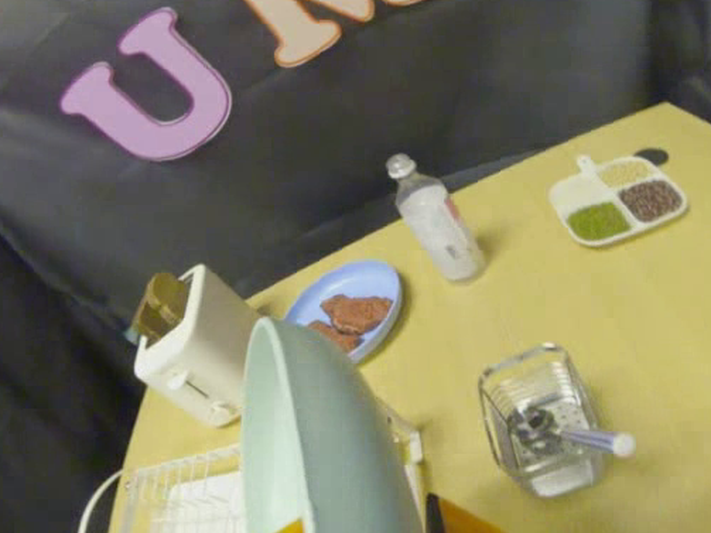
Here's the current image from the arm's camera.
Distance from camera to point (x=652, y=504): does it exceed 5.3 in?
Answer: yes
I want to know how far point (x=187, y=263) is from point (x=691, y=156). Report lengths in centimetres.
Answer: 102.8 cm
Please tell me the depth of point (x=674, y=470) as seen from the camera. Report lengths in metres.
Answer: 0.261 m
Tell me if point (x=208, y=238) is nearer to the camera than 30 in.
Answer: no
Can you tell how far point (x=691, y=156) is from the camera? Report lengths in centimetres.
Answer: 54.3 cm
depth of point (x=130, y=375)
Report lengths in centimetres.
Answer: 103.3 cm
